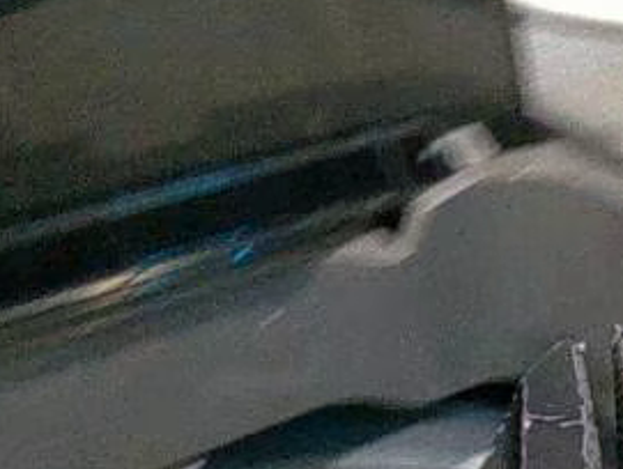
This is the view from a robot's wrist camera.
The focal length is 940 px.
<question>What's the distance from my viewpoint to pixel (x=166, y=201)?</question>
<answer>Roughly 35.5 centimetres from the viewpoint.</answer>
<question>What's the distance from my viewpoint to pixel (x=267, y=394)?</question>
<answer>Roughly 37.0 centimetres from the viewpoint.</answer>
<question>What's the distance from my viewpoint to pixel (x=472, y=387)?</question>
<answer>Roughly 38.4 centimetres from the viewpoint.</answer>
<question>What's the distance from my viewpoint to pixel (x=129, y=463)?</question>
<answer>Roughly 36.9 centimetres from the viewpoint.</answer>
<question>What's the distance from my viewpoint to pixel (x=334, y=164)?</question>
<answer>Roughly 36.4 centimetres from the viewpoint.</answer>
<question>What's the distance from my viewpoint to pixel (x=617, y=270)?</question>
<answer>Roughly 31.4 centimetres from the viewpoint.</answer>
